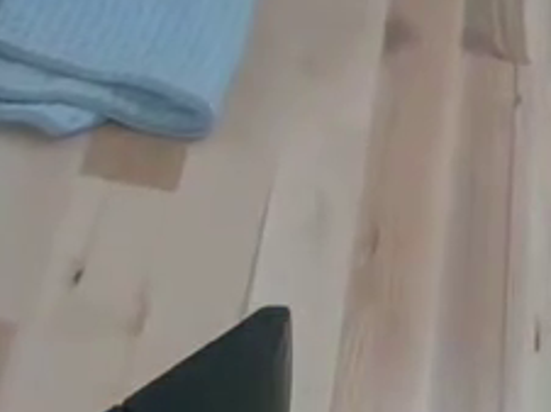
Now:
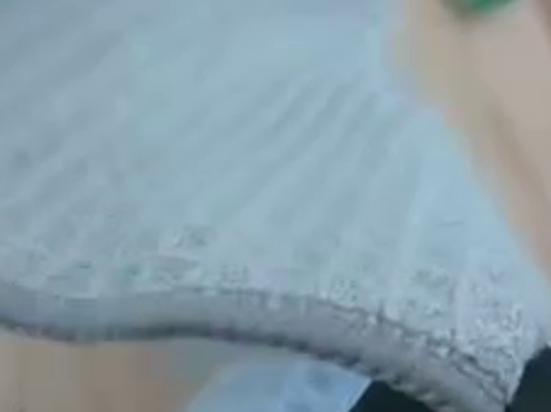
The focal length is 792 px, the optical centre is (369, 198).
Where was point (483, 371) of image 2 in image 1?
moved
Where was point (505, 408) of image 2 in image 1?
on the gripper
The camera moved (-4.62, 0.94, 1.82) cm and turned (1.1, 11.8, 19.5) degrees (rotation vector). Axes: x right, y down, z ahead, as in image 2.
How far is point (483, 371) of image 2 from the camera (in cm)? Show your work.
Same point in image 1: it moved, so can't triangulate
Estimated depth ≈ 8.2 cm
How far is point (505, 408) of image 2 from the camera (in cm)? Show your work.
Same point in image 1: it moves with the camera, so can't triangulate
Estimated depth ≈ 7.6 cm
